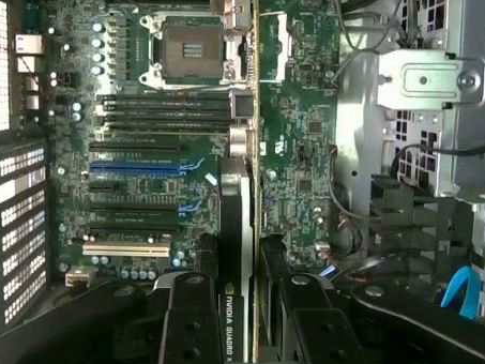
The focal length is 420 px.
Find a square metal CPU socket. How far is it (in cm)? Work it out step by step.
Pixel: (193, 48)
Endpoints: (164, 51), (222, 51)
Span in the image = 222 - 164 = 58 px
True span ~ 5.6 cm
Distance = focal length * true span / span in the image = 420 * 5.6 / 58 = 40.6 cm
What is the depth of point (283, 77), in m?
0.374
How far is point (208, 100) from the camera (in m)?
0.413
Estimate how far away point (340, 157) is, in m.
0.436
